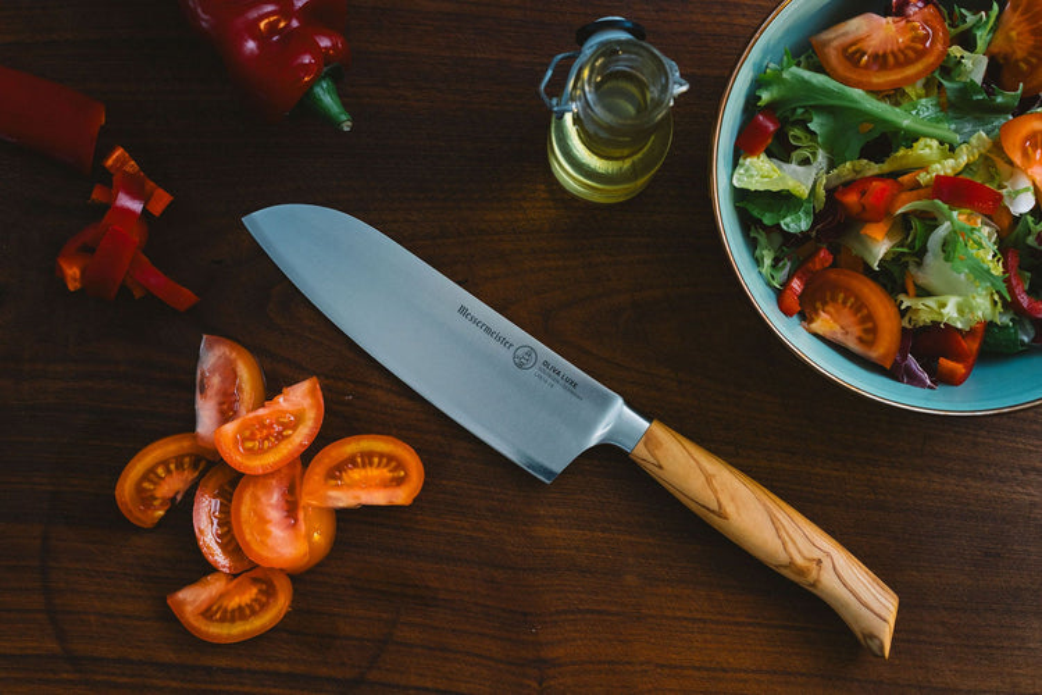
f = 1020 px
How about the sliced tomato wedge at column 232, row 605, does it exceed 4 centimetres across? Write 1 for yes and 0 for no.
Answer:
0
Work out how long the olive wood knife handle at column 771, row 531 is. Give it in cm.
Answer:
12.6 centimetres
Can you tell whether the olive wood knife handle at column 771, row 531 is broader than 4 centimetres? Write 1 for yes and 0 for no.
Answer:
0
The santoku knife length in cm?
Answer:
31.2 centimetres
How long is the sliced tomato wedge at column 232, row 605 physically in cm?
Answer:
4.9 centimetres
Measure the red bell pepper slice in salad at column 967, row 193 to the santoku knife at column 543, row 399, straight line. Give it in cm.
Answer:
17.7 centimetres
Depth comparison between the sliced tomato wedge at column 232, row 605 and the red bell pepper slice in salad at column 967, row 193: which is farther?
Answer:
the sliced tomato wedge
